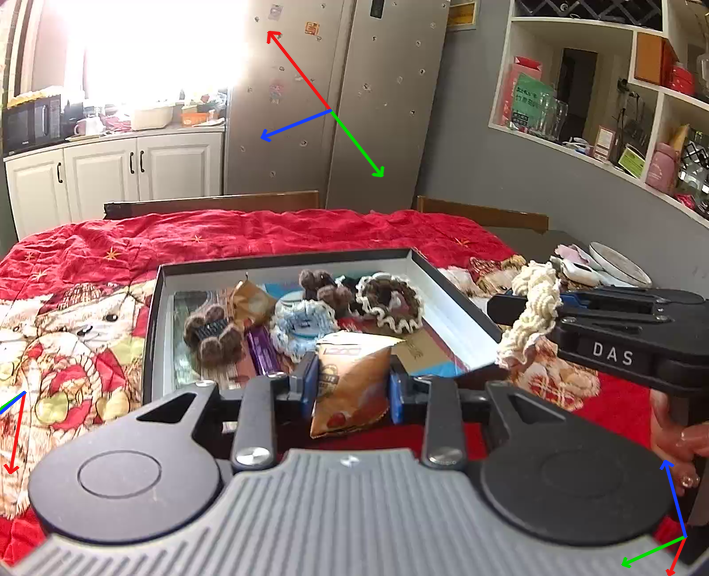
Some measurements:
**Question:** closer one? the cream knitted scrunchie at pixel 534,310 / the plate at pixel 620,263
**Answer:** The cream knitted scrunchie.

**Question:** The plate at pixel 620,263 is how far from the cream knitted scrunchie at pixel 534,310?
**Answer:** 0.800 m.

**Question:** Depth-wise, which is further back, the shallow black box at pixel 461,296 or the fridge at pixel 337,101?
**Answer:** The fridge.

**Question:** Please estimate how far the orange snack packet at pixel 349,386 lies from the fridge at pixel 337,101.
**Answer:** 1.358 m.

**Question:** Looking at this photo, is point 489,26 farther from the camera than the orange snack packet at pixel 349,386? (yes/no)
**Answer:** Yes.

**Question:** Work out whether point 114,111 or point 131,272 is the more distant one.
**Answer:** Point 114,111.

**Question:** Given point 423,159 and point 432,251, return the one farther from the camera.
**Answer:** Point 423,159.

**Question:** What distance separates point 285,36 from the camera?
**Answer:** 0.997 m.

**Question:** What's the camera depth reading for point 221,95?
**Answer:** 1.488 m.

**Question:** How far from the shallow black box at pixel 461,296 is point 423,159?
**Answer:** 1.419 m.

